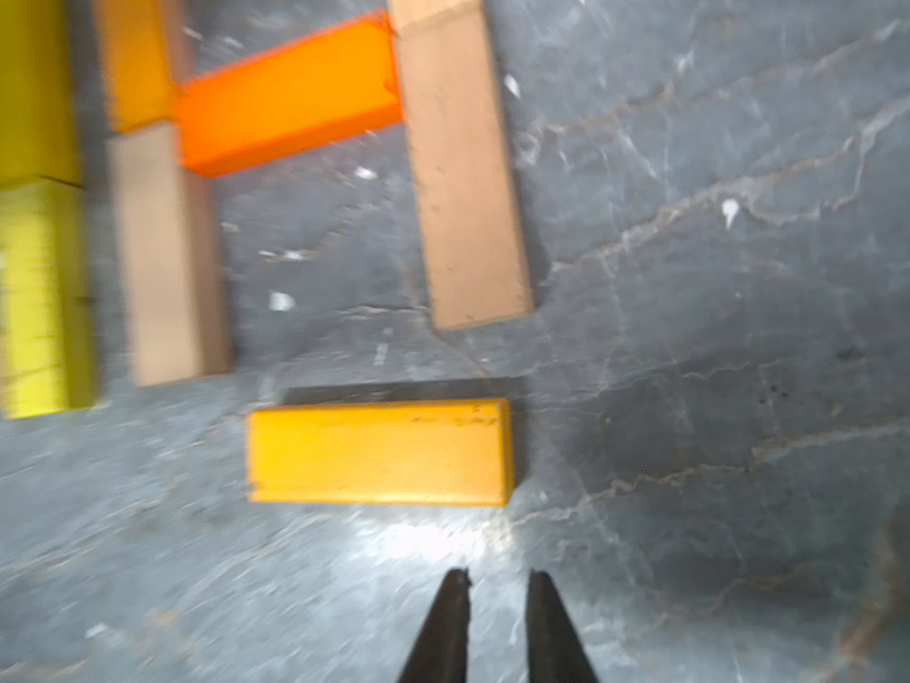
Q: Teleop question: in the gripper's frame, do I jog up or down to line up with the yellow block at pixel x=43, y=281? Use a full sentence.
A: To aim directly at the yellow block at pixel x=43, y=281, the end effector must shift, in its own frame, up.
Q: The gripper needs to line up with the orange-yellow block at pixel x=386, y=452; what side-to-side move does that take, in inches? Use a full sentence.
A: The left/right displacement of the orange-yellow block at pixel x=386, y=452 relative to the tool tip is 1.5 in to the left.
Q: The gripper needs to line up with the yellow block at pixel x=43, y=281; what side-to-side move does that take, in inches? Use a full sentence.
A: The left/right displacement of the yellow block at pixel x=43, y=281 relative to the tool tip is 7.4 in to the left.
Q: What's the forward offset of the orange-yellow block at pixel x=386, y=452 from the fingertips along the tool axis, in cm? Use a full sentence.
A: The remaining forward travel before the fingers are even with the orange-yellow block at pixel x=386, y=452 is 4.7 cm.
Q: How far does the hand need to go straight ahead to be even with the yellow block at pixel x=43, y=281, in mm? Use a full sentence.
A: The yellow block at pixel x=43, y=281 lies ahead of the gripper tips, along the gripper axis, by 103 mm.
